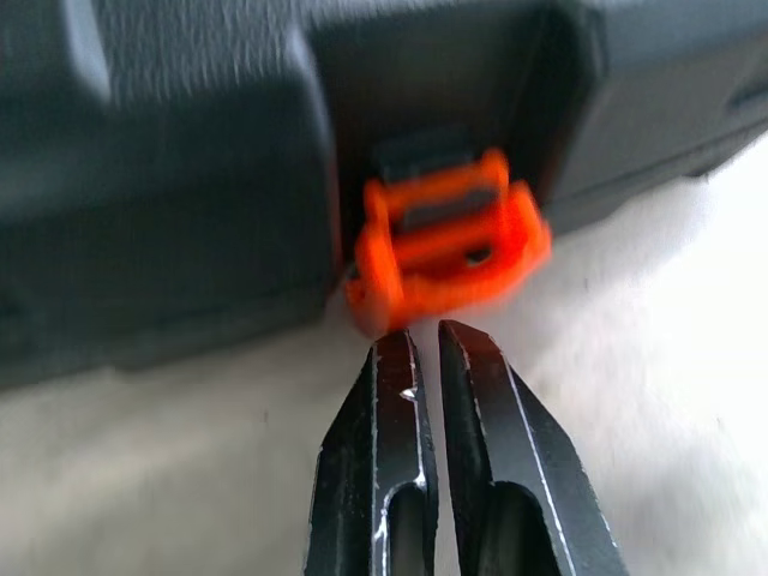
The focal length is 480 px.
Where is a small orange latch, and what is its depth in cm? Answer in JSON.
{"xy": [447, 246], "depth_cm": 8.0}
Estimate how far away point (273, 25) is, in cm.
5.5
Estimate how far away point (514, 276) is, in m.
0.084
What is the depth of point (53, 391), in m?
0.098
